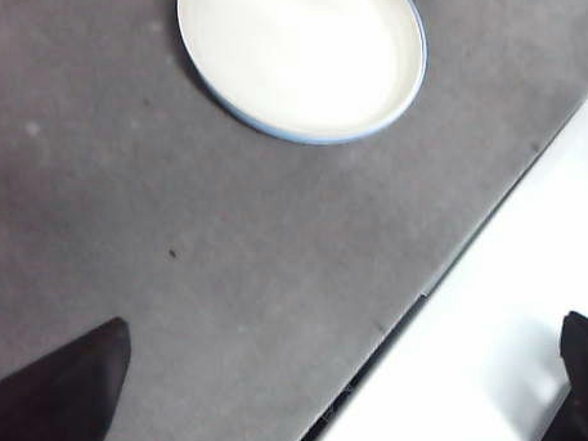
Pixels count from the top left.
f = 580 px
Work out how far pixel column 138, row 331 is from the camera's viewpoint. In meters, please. Roughly 0.406 meters from the viewpoint.
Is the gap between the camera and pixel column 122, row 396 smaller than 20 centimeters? No.
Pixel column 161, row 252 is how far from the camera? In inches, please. The depth is 16.7 inches.
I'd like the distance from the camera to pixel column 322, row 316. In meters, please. Around 0.427 meters.
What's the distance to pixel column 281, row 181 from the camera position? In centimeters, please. Looks like 45.3 centimeters.
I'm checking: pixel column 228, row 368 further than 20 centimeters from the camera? Yes.
